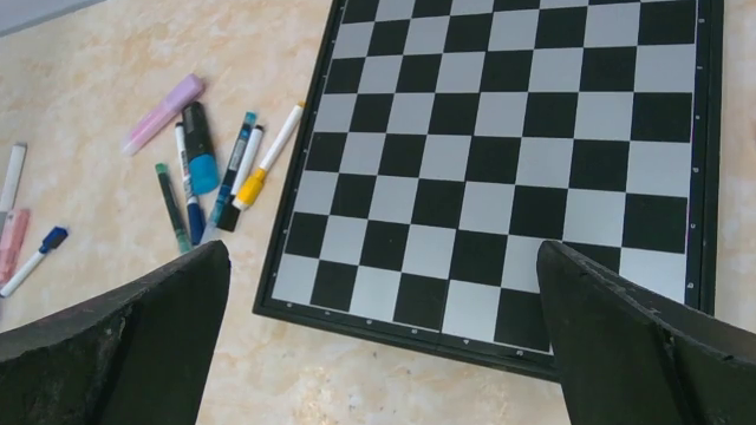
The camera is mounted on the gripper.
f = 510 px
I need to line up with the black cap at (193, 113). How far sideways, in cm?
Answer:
20.5 centimeters left
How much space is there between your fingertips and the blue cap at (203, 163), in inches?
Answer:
15.3 inches
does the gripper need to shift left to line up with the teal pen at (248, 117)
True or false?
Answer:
true
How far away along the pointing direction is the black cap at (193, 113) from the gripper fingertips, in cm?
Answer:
30.9 centimeters
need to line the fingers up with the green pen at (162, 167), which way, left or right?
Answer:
left
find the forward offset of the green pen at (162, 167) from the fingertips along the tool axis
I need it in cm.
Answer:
27.0 centimeters
